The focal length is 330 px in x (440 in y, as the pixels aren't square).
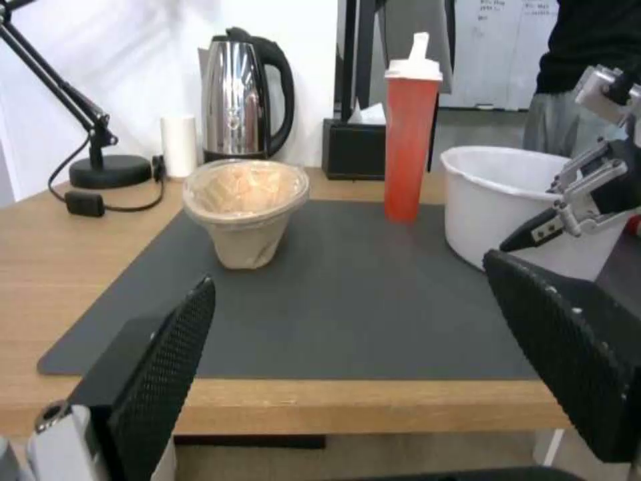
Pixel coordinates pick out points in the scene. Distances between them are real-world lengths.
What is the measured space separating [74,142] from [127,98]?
0.171 m

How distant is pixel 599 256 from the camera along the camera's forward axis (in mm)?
347

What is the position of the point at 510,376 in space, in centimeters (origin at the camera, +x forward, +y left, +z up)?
(25.5, -15.1, -7.8)

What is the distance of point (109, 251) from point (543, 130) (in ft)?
4.310

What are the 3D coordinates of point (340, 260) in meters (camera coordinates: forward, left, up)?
(0.412, -0.026, -0.015)

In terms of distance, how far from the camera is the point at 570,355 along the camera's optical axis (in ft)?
0.265

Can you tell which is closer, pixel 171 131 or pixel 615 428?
pixel 615 428

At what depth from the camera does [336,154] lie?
29.11 inches

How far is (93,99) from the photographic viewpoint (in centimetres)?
81.3

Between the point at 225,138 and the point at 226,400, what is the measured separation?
0.559 m

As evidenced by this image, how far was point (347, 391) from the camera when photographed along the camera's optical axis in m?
0.235

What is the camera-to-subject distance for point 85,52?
2.564 feet

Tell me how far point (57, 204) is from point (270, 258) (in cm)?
41.4

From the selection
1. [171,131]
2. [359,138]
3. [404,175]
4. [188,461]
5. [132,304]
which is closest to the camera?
[132,304]

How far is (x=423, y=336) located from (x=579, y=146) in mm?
1105

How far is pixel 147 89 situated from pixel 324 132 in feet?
1.496

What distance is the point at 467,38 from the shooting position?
2.430 m

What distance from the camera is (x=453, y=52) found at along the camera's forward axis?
1.682 metres

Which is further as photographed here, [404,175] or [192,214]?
[404,175]

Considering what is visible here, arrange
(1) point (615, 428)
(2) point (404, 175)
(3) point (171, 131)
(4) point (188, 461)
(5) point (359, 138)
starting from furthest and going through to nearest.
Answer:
(4) point (188, 461)
(5) point (359, 138)
(3) point (171, 131)
(2) point (404, 175)
(1) point (615, 428)

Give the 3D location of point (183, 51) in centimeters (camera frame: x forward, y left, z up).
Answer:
(78.9, 33.4, 35.4)

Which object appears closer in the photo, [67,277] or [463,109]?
[67,277]

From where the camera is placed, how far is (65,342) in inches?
10.42
